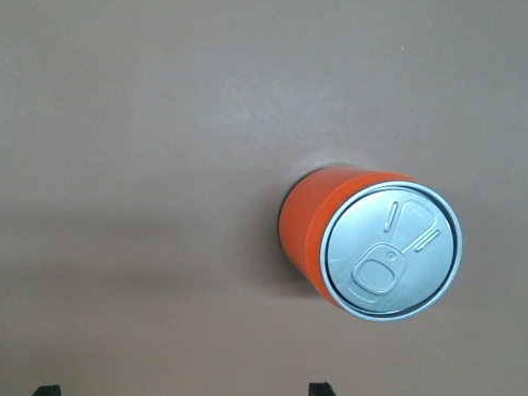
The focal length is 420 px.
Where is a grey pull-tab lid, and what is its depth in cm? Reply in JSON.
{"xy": [392, 240], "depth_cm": 46.9}
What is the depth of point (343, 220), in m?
0.465
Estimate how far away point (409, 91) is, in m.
0.632
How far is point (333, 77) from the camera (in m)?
0.626
